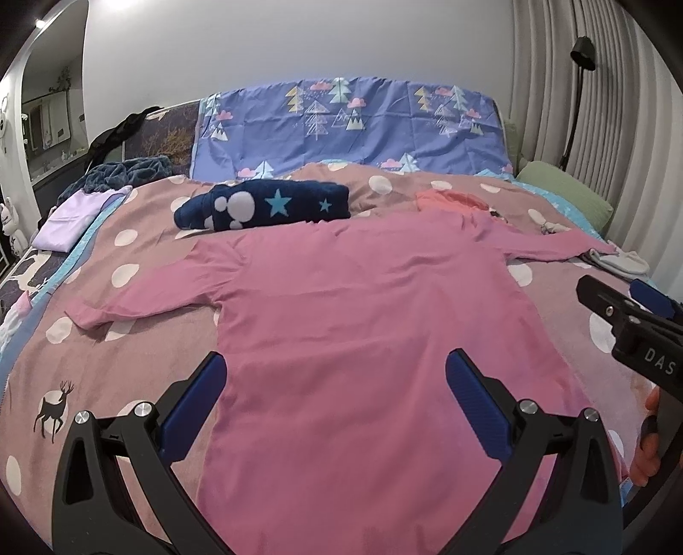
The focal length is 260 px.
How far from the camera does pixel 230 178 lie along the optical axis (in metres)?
0.909

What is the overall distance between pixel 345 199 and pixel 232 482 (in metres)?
0.514

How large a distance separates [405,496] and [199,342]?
0.256 m

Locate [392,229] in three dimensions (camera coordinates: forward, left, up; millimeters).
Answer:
(440, -92, 81)

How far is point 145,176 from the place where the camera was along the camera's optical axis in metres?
0.818

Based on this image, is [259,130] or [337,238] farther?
[259,130]

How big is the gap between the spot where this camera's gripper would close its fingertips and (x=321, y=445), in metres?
0.113

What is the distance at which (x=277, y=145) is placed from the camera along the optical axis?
98.0 cm

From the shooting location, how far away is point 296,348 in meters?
0.255

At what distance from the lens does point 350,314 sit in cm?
29.2

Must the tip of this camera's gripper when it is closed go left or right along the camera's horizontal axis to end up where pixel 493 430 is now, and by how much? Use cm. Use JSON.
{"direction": "right", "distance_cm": 5.1}

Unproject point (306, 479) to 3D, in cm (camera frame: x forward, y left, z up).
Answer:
(15.8, 2.5, -15.7)

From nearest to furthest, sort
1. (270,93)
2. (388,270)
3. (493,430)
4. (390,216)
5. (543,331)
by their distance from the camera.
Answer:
(493,430) < (543,331) < (388,270) < (390,216) < (270,93)

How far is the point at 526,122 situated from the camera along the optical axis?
104.7cm

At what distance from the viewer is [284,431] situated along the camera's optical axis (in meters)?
0.187

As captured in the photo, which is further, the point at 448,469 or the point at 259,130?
the point at 259,130

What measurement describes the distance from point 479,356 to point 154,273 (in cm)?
49.2

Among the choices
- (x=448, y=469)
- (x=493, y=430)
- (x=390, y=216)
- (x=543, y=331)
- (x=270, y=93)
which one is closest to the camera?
(x=493, y=430)

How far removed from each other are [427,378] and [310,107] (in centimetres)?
111.6

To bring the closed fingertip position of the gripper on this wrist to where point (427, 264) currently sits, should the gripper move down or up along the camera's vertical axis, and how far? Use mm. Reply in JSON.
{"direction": "up", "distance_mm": 52}

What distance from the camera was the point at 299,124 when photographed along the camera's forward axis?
3.174ft

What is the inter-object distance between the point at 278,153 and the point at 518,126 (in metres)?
1.425

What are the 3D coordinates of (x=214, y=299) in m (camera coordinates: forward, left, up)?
(0.301, 0.155, -0.027)

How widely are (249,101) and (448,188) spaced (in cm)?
92.1

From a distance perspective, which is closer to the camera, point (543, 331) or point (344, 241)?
point (543, 331)

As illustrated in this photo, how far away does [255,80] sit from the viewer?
0.970 metres

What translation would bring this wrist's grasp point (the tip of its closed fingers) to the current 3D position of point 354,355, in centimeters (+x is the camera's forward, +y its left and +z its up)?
(11.7, -1.6, -4.2)
